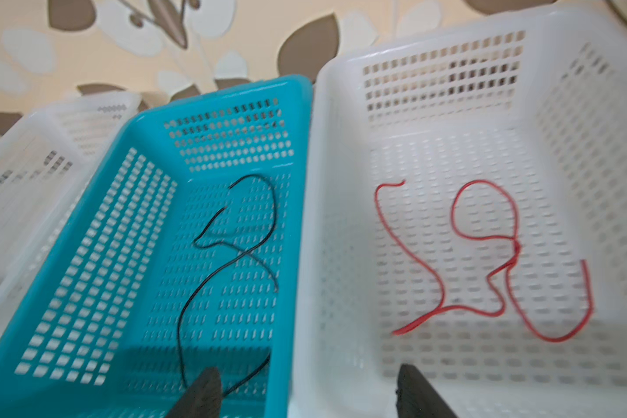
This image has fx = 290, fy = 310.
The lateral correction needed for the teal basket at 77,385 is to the left.
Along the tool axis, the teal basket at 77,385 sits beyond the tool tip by 0.127 m.
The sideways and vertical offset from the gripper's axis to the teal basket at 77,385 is 0.228 m left and 0.183 m down.
